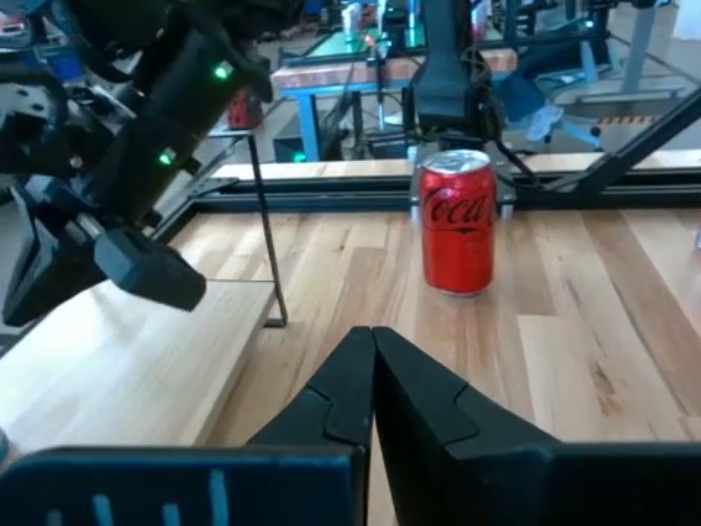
[request] Check whether the distance from the camera to pixel (504,386) exceeds 600 mm.
[reply] No
[request] Is distance camera to pixel (181,249) smaller than 1000 mm?
[reply] Yes
[request] What's the camera's distance to pixel (215,332)?
[reply] 365 mm
[request] Straight-line distance, pixel (504,386) to pixel (215,332)?
[reply] 222 mm
